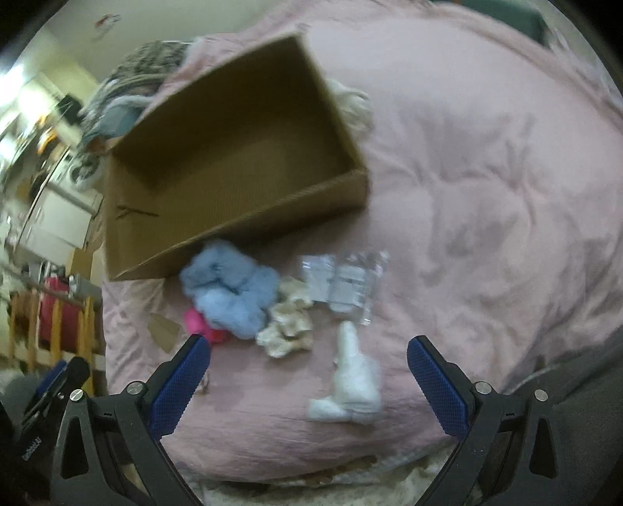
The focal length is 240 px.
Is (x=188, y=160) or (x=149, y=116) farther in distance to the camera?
(x=188, y=160)

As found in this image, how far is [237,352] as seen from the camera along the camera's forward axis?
0.212m

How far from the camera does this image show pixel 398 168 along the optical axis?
0.239 meters

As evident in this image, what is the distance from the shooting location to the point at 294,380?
0.178 m

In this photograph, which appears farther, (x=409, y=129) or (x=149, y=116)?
(x=409, y=129)

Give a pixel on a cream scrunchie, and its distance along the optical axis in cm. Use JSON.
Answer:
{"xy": [286, 331], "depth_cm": 17.1}

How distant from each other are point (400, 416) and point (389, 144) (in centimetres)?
28.1

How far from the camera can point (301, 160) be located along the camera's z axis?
256 millimetres

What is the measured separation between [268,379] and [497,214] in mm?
252

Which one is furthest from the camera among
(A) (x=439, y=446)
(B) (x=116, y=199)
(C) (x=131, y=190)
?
(C) (x=131, y=190)

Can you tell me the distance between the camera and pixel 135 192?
26.4 centimetres

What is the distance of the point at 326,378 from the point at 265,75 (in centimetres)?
31.2

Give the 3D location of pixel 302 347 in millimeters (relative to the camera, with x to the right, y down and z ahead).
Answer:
(-6, 60, 179)

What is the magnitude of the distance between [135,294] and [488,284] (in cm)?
42.8

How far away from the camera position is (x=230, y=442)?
0.155 meters

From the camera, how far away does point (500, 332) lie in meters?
0.135

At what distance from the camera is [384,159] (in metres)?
0.247

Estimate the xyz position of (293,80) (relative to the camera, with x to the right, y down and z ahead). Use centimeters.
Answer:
(-2.0, -22.8, 22.2)

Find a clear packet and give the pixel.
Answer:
(342,285)
